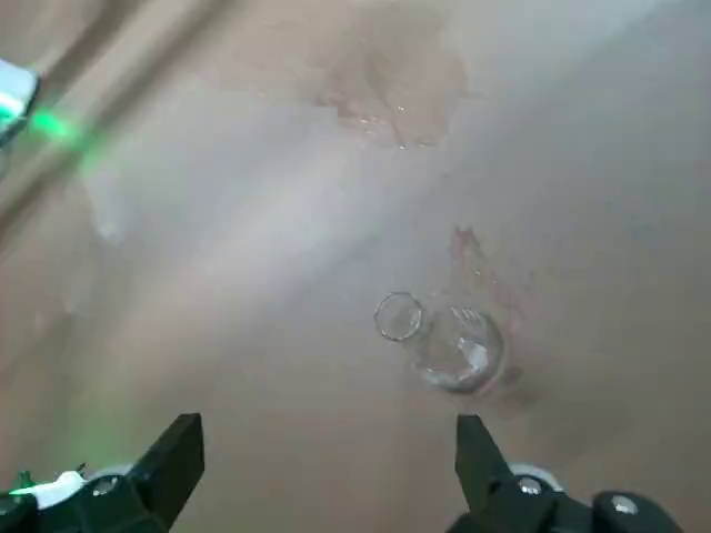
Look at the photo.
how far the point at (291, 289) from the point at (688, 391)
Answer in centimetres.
Best guess: 39.9 centimetres.

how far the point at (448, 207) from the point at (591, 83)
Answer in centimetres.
Best guess: 18.9 centimetres.

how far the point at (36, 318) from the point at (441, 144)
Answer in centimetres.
Best guess: 76.0 centimetres.

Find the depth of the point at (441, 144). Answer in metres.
The point at (441, 144) sits about 0.494 metres away.

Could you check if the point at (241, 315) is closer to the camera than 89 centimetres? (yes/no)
Yes.

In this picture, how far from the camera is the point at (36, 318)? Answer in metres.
Maybe 0.764 metres.

